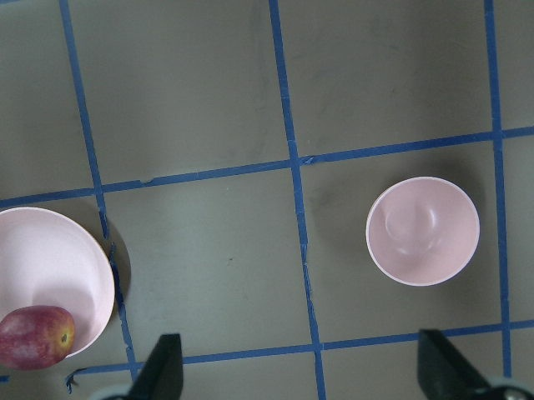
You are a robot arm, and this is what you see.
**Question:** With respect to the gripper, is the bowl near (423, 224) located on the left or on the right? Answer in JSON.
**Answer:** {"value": "right"}

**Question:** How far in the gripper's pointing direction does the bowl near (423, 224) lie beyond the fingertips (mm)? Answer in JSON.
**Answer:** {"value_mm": 298}

